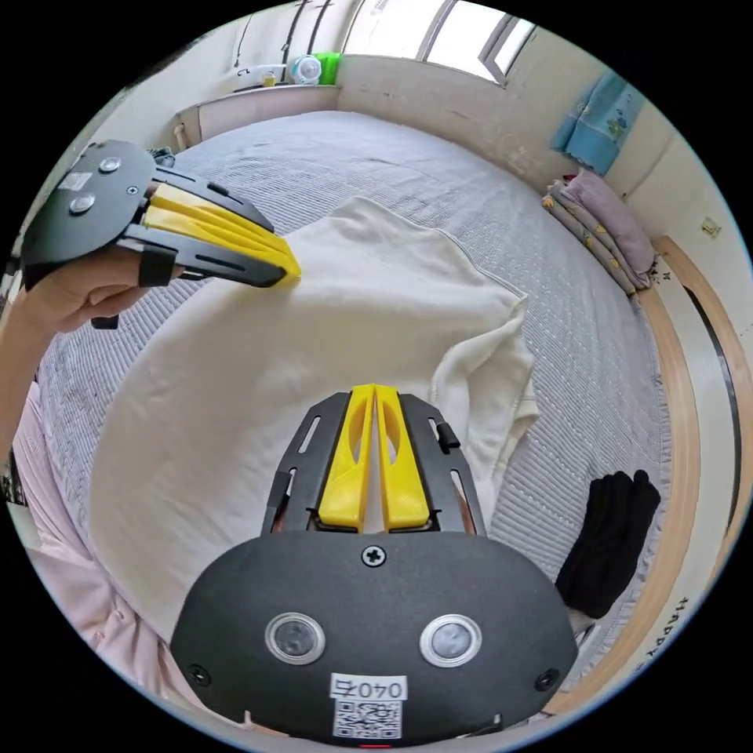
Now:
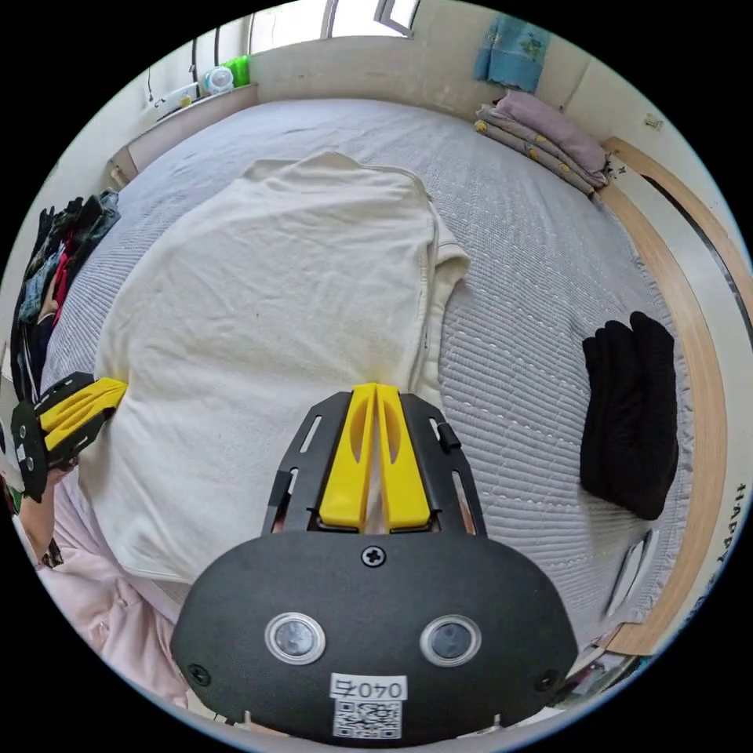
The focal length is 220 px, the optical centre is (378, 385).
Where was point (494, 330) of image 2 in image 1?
[534, 482]
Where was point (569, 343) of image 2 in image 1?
[582, 487]
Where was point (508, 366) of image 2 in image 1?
[534, 513]
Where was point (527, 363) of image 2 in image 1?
[547, 509]
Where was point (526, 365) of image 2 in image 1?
[547, 510]
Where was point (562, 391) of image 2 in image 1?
[563, 528]
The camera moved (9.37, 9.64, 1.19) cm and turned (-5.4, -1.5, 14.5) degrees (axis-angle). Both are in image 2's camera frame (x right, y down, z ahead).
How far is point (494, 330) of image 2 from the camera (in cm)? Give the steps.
Same point in image 1: (534, 482)
Lens distortion: too large to triangulate
Depth: about 19.2 cm
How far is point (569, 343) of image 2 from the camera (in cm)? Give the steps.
Same point in image 1: (582, 487)
Lens distortion: too large to triangulate
Depth: about 20.2 cm
